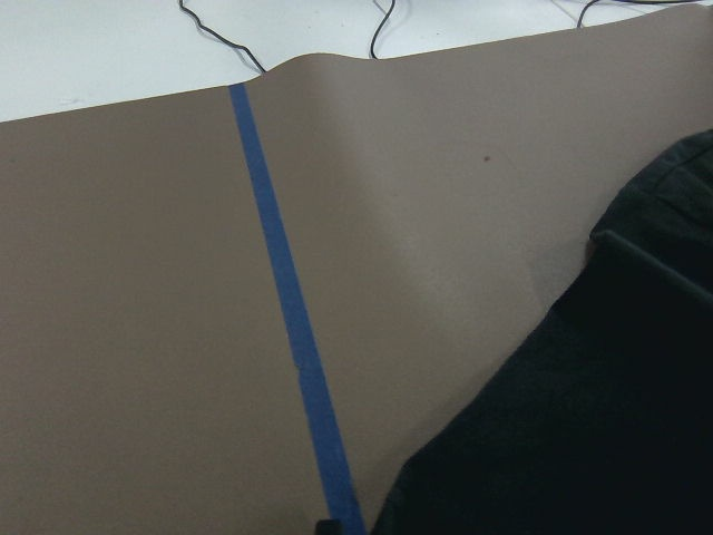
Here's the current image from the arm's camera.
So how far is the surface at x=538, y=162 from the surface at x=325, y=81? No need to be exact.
About 6 inches.
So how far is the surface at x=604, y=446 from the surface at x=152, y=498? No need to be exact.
About 6 inches.
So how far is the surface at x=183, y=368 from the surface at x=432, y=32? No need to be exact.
About 21 inches.
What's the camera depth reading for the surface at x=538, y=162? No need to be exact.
About 11 inches.
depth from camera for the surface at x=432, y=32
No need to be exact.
About 23 inches.
